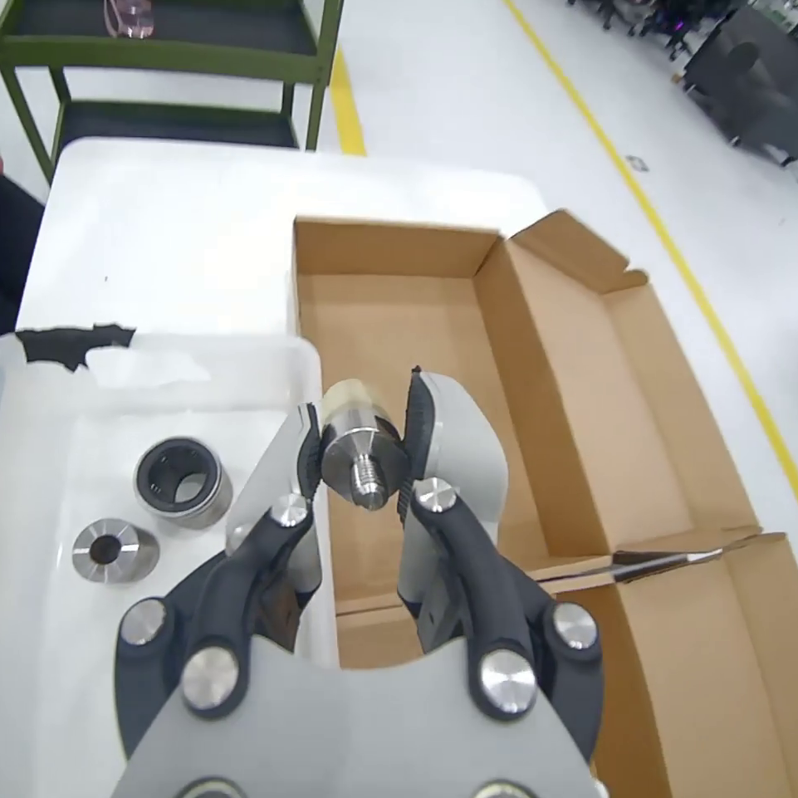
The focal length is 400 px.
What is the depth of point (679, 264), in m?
1.544
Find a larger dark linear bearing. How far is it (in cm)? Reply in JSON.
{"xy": [181, 481], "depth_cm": 27.1}
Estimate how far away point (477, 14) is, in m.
2.055
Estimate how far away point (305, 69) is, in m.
0.818
